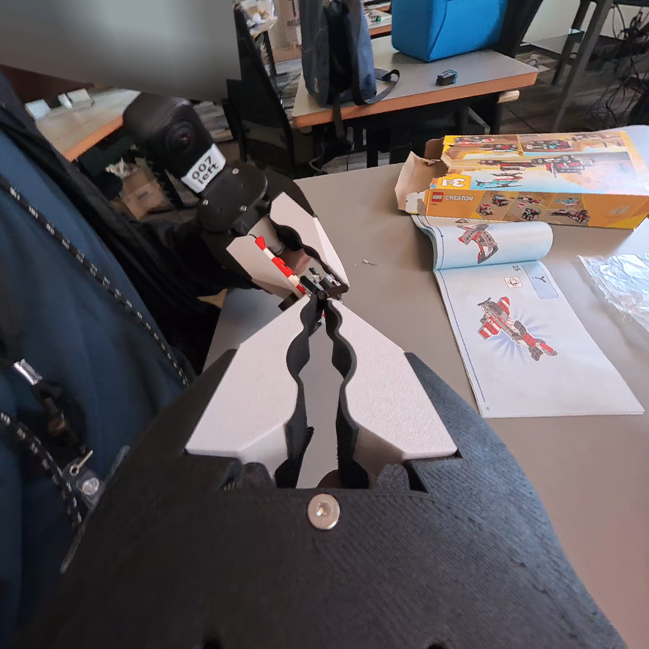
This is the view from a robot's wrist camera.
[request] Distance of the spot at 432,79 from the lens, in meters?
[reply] About 0.91 meters from the camera.
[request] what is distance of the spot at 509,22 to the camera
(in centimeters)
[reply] Maybe 97 centimeters.
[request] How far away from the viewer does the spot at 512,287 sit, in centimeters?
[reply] Somewhere near 32 centimeters.
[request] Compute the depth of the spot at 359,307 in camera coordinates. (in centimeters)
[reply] About 34 centimeters.
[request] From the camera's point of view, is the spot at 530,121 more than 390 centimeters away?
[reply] no
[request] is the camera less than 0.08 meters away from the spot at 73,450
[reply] no
